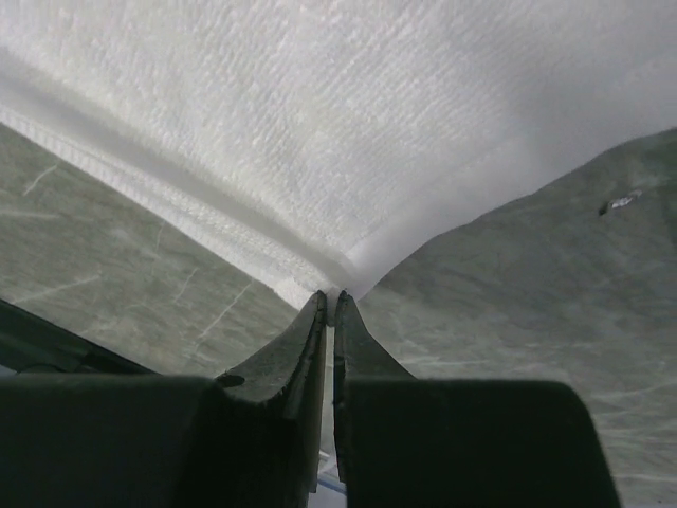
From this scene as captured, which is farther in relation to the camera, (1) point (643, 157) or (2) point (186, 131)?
(2) point (186, 131)

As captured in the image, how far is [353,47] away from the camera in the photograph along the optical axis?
0.328 ft

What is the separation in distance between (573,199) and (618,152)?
0.056 feet

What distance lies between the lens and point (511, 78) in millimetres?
99

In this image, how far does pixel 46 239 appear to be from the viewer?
19.0 cm

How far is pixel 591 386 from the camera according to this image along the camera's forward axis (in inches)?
7.47

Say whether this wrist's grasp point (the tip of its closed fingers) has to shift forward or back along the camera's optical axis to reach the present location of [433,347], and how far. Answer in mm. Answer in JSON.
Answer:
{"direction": "forward", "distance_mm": 43}

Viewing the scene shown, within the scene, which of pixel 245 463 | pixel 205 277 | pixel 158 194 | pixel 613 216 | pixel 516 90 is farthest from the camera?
pixel 205 277

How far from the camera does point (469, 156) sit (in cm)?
11.6

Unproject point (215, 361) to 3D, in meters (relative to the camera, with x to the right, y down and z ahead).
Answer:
(-0.079, 0.066, 0.250)

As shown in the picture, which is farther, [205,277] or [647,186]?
[205,277]

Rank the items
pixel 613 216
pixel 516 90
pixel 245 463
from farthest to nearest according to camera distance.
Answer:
1. pixel 613 216
2. pixel 516 90
3. pixel 245 463

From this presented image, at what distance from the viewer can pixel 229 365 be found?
0.250 meters

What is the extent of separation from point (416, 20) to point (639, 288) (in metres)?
0.116

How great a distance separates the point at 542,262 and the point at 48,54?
165 millimetres

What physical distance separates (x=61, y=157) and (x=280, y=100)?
0.089m

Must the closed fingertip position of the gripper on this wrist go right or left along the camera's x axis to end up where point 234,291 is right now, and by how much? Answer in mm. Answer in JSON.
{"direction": "left", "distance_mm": 46}

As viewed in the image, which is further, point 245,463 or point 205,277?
point 205,277

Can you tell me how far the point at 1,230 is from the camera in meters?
0.192

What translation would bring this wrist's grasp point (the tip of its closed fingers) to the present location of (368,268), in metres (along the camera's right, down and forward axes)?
(0.013, -0.012, 0.006)

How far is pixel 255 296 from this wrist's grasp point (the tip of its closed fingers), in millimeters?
55

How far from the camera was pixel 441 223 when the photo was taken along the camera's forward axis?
0.136 m

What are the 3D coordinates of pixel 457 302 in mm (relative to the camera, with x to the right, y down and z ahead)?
(44, 20, 165)

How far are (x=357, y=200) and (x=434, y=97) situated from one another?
0.041 meters

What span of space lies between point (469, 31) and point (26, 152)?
157mm

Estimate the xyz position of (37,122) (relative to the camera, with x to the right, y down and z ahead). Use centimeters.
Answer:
(-10.1, -4.2, 13.4)

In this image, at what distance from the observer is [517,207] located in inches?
4.96
